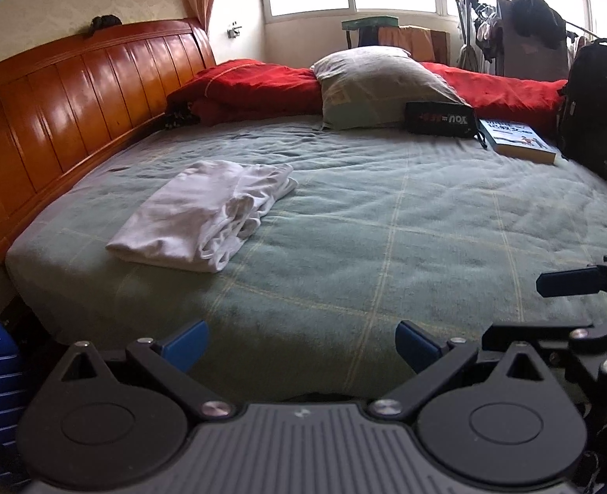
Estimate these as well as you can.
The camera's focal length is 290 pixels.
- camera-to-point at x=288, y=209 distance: 16.8 inches
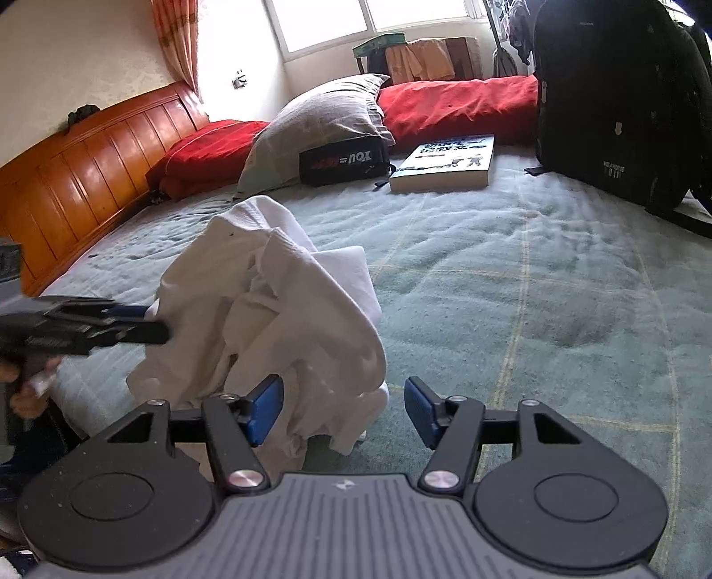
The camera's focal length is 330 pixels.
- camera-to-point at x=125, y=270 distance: 25.7 inches
